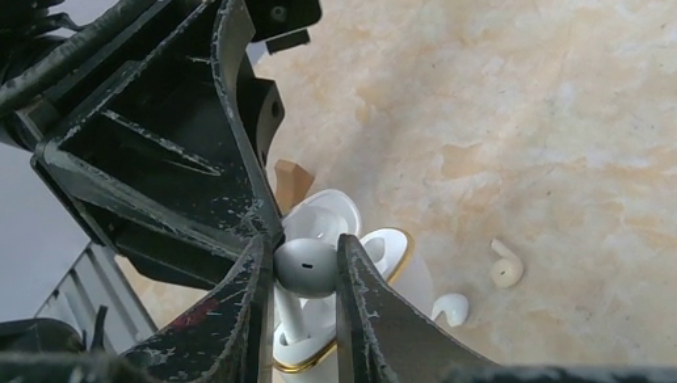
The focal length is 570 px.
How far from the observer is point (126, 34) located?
0.687 feet

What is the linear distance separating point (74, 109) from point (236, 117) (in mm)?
56

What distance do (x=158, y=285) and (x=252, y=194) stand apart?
1.304ft

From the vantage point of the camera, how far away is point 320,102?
0.517 m

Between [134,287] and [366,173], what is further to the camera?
[134,287]

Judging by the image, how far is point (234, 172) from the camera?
0.177m

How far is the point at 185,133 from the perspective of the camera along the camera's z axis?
0.629 ft

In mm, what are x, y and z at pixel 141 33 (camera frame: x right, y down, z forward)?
(-75, -60, 211)

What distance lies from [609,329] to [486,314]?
0.212 ft

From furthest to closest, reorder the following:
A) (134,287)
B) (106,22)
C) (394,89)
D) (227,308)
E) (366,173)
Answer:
1. (134,287)
2. (394,89)
3. (366,173)
4. (106,22)
5. (227,308)

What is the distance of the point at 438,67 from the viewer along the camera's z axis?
44.4 centimetres

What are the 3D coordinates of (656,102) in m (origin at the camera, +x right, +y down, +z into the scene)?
(0.178, -0.050, 0.319)

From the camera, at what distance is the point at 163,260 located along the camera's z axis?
0.653 ft

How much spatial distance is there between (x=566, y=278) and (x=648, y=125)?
0.324ft

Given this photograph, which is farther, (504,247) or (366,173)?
(366,173)

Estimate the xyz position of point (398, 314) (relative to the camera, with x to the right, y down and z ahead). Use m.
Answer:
(0.010, 0.020, 0.095)

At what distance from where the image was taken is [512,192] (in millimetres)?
348

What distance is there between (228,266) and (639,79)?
273 mm

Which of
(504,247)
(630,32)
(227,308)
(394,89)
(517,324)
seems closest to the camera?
(227,308)

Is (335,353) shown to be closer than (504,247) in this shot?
Yes

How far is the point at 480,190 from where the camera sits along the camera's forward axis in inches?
14.24

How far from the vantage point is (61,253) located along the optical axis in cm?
63.9

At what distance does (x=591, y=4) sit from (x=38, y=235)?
0.581 metres
